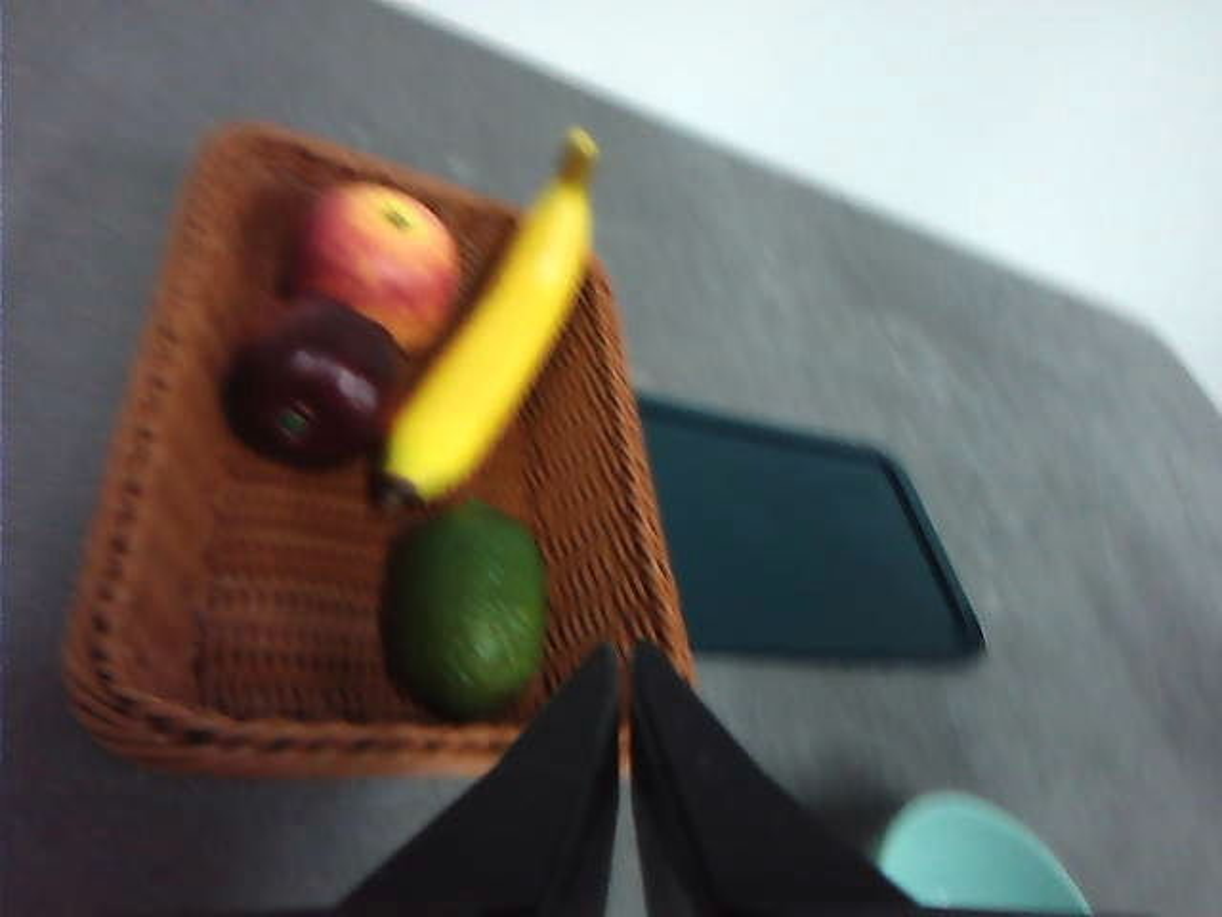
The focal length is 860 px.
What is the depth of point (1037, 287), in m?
0.98
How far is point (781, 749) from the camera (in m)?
0.40
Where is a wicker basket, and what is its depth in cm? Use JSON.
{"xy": [134, 652], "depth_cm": 24.3}
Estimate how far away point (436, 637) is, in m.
0.29
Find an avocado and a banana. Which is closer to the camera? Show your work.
Avocado: pixel (463, 608), depth ≈ 29.6 cm
Banana: pixel (487, 335), depth ≈ 38.7 cm
Comparison: 29.6 < 38.7
Closer to the camera: avocado
